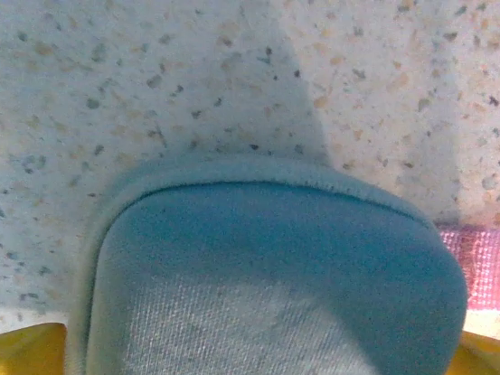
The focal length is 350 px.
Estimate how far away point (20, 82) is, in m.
0.084
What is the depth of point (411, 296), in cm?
7.1
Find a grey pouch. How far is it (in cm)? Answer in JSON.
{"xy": [259, 308], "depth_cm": 7.0}
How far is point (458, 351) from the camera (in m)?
0.078
